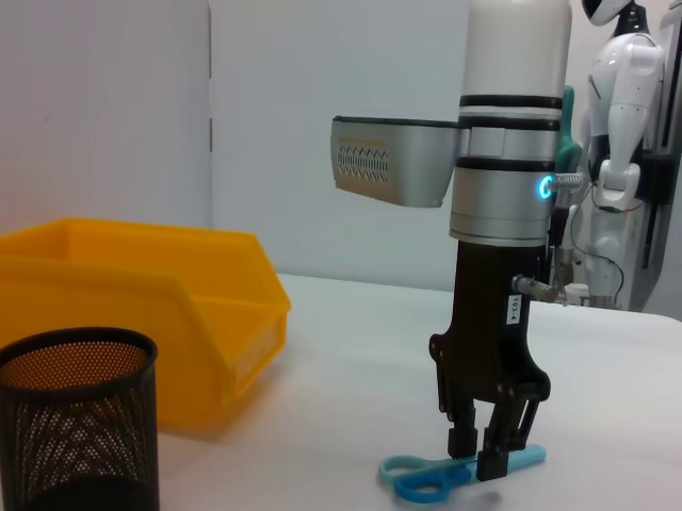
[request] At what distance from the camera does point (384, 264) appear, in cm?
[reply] 85.8
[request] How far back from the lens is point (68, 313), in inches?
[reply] 18.3
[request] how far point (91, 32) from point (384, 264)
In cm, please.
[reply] 44.2
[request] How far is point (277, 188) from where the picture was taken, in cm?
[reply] 87.2
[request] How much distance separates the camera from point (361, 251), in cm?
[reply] 86.2
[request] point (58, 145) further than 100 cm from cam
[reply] no
